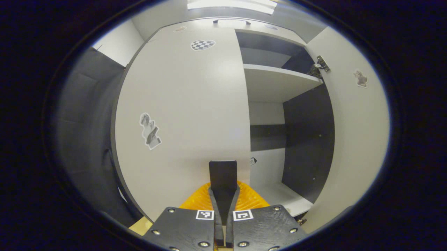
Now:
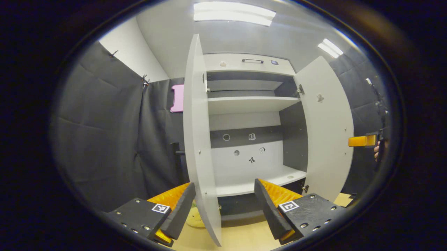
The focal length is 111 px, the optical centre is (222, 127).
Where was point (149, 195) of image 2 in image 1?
hidden
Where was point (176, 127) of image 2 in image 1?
hidden
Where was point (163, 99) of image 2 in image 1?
hidden
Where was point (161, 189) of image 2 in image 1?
hidden
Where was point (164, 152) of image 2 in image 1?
hidden
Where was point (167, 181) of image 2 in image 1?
hidden
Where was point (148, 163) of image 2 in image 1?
hidden
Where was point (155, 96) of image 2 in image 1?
hidden
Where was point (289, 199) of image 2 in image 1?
on the gripper
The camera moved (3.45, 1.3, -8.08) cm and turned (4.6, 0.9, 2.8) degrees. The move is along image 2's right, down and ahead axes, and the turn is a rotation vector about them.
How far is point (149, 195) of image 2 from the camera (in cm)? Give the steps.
Match in image 1: hidden, so can't triangulate
Estimated depth ≈ 62.0 cm
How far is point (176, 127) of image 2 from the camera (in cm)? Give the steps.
Match in image 1: hidden, so can't triangulate
Estimated depth ≈ 75.0 cm
